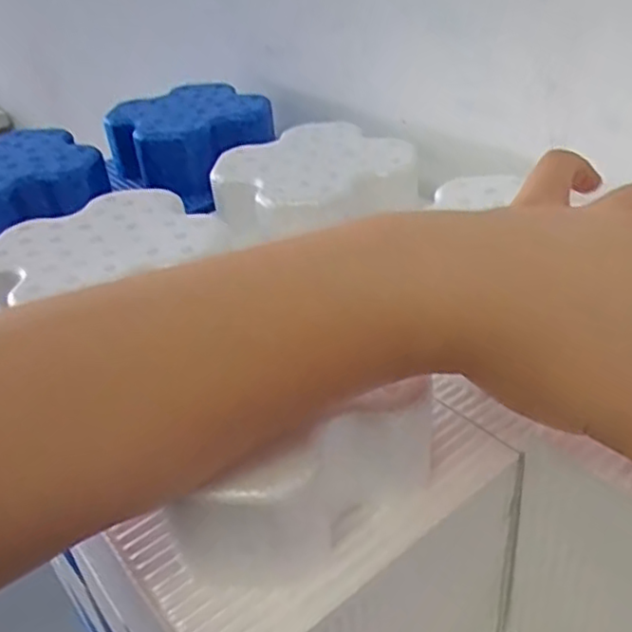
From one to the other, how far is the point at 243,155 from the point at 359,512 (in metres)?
0.268

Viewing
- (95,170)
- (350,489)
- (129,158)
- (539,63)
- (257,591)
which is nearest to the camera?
(257,591)

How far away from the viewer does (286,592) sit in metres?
0.232

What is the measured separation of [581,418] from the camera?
0.211 metres

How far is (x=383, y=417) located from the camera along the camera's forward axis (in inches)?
9.26

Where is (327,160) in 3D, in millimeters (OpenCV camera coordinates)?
(7, -98, 419)

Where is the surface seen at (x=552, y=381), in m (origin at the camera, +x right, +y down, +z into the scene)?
(0.074, 0.020, 0.207)

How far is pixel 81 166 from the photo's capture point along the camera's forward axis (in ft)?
1.447

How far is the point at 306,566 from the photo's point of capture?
238 millimetres

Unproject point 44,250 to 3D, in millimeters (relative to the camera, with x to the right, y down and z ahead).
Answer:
(-143, -34, 351)

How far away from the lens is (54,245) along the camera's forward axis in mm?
360

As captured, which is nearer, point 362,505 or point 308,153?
point 362,505

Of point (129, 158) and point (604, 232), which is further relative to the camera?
point (129, 158)

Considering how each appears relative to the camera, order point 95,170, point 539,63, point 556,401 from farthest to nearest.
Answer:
point 95,170, point 539,63, point 556,401

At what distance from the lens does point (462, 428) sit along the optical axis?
0.290 metres

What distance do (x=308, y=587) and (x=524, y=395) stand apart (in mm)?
100

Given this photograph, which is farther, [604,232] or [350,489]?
[350,489]

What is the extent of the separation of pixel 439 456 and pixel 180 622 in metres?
0.120

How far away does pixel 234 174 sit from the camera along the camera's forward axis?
1.378ft

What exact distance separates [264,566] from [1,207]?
0.303 meters

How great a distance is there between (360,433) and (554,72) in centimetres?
27.0

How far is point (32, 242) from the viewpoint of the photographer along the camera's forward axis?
36.1 centimetres
